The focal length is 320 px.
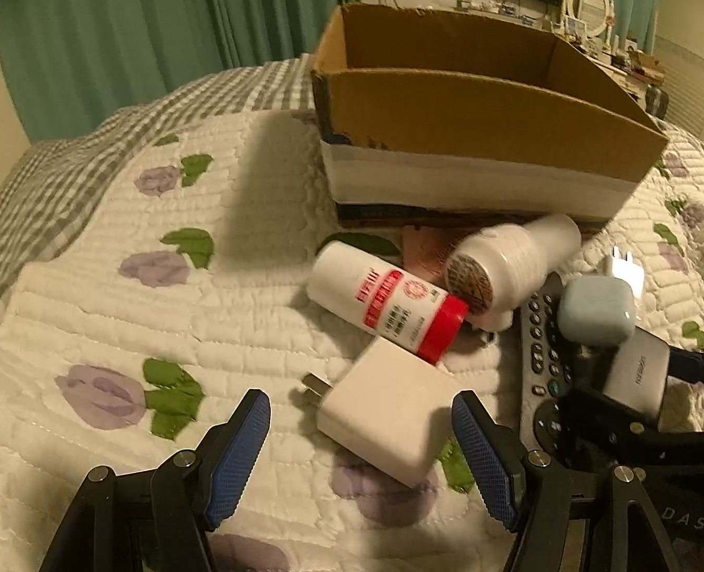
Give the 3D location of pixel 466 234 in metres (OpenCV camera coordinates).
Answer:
(0.075, -0.035, 0.201)

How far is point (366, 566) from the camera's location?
8.9 cm

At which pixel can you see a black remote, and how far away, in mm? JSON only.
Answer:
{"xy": [542, 352], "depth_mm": 147}

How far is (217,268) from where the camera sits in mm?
184

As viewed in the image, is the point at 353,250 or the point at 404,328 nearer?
the point at 404,328

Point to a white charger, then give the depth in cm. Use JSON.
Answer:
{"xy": [391, 414], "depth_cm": 11.2}

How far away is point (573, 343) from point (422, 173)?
12.5cm

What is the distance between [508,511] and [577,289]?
0.141 meters

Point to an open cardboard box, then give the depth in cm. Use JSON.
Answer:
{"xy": [474, 108], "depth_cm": 12.2}

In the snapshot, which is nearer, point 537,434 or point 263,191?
point 537,434

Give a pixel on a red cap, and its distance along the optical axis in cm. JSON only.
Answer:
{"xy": [443, 329], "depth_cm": 13.6}

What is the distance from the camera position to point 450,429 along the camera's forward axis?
110mm

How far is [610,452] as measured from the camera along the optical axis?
0.093 meters

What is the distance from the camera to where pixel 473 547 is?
0.304ft

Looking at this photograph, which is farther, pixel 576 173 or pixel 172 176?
pixel 172 176

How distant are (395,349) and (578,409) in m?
0.097

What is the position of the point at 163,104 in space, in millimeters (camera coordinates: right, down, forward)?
(-239, -237, 307)

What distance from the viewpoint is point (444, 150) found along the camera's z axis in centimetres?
14.5

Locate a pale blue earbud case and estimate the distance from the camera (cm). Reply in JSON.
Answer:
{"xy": [596, 310], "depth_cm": 13.2}

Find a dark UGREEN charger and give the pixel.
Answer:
(635, 378)

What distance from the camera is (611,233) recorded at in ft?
0.658

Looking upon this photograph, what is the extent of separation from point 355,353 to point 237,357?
0.059 metres

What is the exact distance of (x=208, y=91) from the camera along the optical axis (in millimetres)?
355
